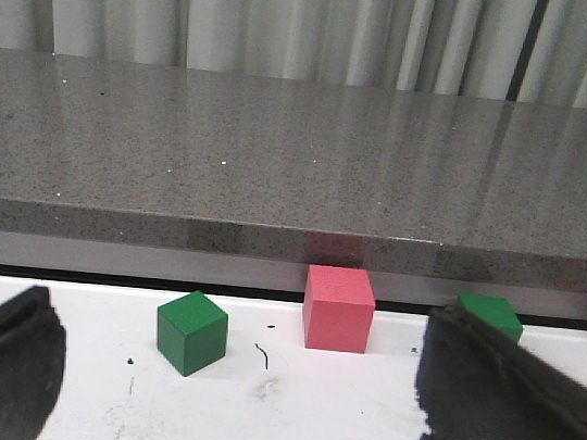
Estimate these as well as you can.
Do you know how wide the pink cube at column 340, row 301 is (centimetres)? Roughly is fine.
7 cm
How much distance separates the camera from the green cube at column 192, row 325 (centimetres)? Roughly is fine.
47 cm
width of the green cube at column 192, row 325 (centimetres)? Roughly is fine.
7 cm
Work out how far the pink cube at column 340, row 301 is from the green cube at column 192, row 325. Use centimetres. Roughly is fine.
14 cm
